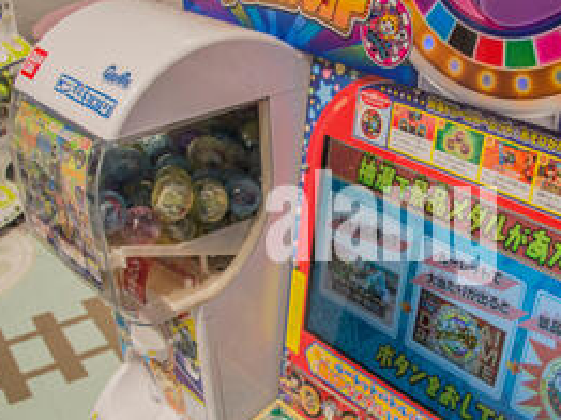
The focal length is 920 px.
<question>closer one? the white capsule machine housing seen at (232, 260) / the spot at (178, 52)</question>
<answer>the spot at (178, 52)</answer>
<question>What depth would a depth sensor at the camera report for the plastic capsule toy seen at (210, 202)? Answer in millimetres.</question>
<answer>1171mm</answer>
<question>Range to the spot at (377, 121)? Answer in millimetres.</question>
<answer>1094mm</answer>
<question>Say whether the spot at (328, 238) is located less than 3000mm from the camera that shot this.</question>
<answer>yes</answer>
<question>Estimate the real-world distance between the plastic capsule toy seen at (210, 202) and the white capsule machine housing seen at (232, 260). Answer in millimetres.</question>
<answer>104mm</answer>
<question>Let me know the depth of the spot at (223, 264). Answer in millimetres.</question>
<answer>1244mm</answer>
